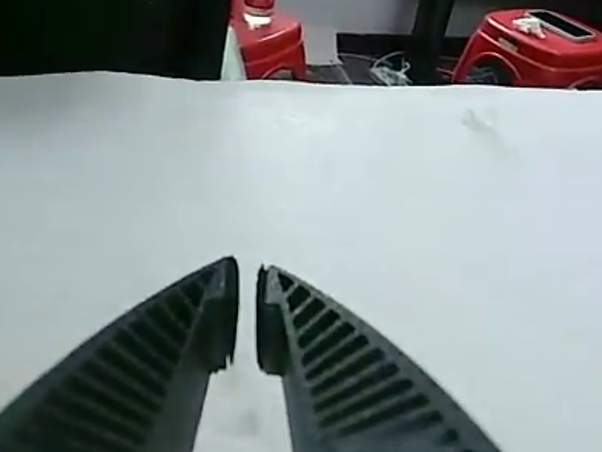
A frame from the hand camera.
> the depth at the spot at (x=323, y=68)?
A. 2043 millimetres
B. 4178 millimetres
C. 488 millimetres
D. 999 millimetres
A
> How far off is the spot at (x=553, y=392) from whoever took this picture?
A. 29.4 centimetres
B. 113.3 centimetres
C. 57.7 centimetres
A
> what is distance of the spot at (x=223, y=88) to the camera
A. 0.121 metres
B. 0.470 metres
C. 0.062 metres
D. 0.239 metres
B
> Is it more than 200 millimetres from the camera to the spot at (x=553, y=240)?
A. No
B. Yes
B
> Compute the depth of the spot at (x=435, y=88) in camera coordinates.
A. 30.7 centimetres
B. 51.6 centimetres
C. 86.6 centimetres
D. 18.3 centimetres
B
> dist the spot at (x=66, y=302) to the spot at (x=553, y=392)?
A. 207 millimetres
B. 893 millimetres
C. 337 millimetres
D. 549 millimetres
A
